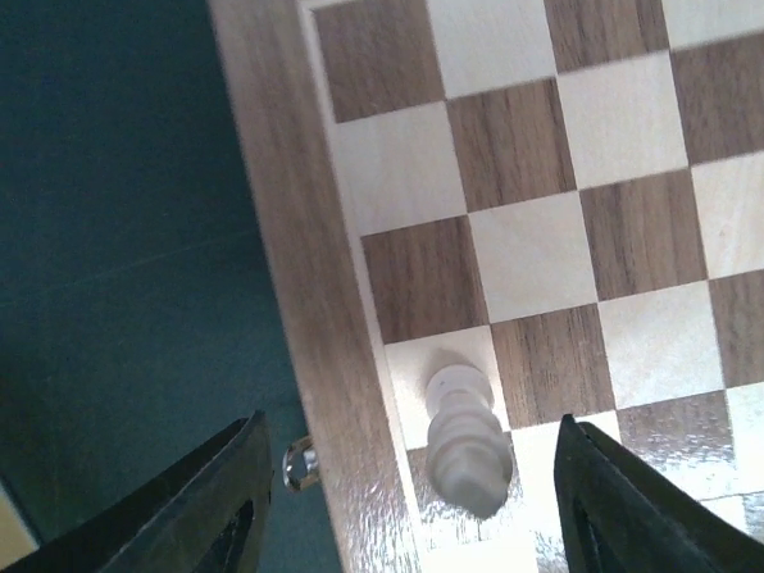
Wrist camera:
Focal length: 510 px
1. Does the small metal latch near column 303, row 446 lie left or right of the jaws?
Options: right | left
left
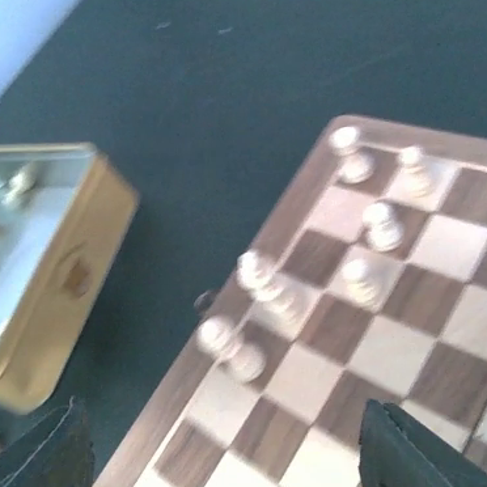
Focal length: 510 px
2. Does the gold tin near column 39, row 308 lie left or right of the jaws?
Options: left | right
left
